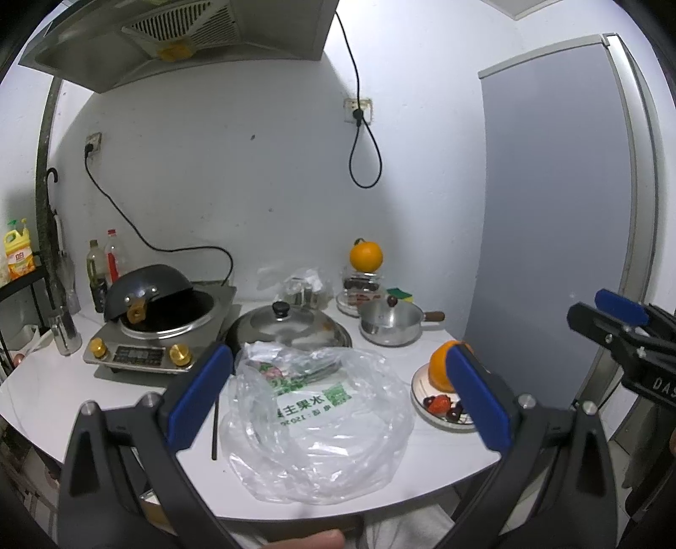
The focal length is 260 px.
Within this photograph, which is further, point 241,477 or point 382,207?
point 382,207

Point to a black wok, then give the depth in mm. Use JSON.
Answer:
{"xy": [149, 280], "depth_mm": 527}

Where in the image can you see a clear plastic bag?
(321, 422)

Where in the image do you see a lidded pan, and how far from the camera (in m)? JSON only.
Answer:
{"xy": [292, 327], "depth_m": 0.557}

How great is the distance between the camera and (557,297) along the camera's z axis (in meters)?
0.43

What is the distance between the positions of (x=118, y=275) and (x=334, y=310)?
2.474 feet

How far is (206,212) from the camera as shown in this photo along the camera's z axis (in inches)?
28.79

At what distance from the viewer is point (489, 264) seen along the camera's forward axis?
67.2 centimetres

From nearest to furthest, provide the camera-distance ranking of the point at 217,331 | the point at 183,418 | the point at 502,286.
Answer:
the point at 183,418, the point at 217,331, the point at 502,286

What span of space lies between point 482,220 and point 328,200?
63.1cm

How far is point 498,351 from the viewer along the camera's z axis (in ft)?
2.08

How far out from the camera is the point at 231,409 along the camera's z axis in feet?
1.11

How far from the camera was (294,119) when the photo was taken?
0.70m

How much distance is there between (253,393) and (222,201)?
61.1cm

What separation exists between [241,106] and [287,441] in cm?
86.6

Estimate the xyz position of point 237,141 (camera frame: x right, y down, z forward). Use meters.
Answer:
(-0.309, -0.410, 0.687)

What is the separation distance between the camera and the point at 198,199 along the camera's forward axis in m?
0.71

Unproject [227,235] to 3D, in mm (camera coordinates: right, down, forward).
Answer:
(-346, -120, 767)

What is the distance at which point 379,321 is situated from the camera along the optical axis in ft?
2.07

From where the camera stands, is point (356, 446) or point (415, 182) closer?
point (356, 446)
